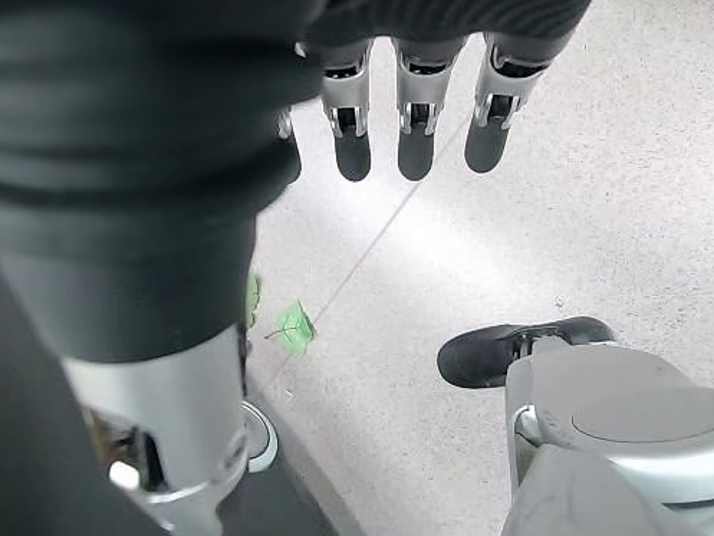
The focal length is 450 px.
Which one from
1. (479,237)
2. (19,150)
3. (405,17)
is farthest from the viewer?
(479,237)

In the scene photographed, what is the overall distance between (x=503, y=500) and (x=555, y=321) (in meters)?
0.203

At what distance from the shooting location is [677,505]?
13.8 cm

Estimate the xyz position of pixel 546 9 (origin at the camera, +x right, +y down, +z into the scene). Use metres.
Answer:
(0.037, -0.050, 0.091)

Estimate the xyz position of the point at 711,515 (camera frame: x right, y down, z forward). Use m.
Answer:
(0.106, 0.074, 0.134)

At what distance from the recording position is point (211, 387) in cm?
7.0

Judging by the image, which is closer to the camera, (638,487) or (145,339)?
(145,339)

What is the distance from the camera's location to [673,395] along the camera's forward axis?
164 millimetres

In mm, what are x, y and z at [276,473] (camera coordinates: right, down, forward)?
(-103, 264, 574)

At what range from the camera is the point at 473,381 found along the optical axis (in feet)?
1.659

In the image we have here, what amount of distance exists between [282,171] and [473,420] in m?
0.512

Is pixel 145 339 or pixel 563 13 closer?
pixel 145 339

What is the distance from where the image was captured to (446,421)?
532mm

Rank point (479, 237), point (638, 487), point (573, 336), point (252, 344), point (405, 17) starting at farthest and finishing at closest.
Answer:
point (252, 344), point (479, 237), point (573, 336), point (638, 487), point (405, 17)

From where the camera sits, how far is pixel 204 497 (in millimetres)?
79

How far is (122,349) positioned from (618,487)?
0.434ft

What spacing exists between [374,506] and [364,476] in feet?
0.118

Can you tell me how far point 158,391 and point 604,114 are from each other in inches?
21.93

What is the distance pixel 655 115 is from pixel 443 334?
1.049 feet

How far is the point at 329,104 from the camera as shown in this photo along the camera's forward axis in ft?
0.540

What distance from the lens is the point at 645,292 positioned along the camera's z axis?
0.459 metres

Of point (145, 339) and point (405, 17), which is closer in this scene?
point (145, 339)

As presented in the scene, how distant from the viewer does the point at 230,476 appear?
0.081 m
